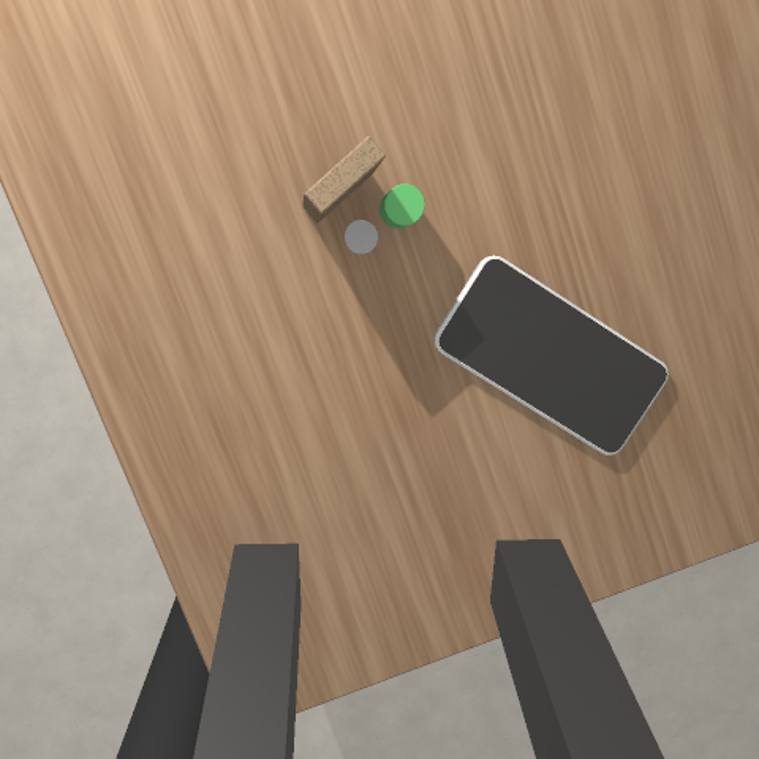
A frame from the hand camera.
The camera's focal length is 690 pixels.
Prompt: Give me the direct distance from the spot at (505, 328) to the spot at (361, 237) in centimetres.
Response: 10.5

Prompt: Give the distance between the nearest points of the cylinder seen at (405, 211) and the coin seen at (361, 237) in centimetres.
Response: 0.6

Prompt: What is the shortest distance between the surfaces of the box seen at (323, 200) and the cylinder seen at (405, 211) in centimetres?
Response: 1.4

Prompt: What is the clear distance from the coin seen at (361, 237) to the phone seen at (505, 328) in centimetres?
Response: 6.0

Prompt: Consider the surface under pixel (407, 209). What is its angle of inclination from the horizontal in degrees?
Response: 0

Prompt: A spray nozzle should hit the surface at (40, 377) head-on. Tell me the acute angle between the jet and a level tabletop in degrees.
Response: 90

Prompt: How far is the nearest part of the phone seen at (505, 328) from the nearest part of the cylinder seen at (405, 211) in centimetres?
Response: 4.9

